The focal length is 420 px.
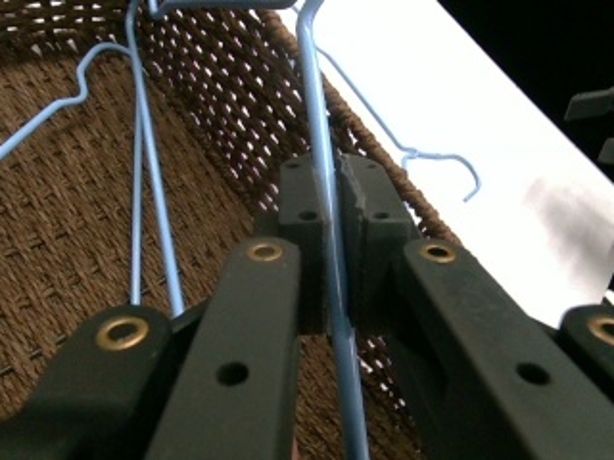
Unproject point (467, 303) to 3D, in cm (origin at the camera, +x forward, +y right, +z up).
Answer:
(6.5, 2.5, -1.1)

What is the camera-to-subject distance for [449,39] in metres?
0.61

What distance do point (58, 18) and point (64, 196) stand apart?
0.427 ft

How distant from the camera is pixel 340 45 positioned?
0.46 m

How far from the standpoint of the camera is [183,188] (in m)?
0.28

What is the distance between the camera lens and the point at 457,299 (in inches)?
2.59

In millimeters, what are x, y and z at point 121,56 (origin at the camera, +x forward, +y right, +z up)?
(303, -136, 127)

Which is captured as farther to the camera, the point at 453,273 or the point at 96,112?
the point at 96,112

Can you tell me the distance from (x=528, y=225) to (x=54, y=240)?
0.45m

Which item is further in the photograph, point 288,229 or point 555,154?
point 555,154

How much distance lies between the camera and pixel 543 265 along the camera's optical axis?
432 mm

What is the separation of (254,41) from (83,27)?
0.499 ft

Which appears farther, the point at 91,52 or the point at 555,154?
the point at 555,154

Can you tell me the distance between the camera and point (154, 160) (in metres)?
0.27

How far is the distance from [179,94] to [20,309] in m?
0.17

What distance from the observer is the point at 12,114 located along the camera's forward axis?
0.24 metres

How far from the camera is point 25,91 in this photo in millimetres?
256

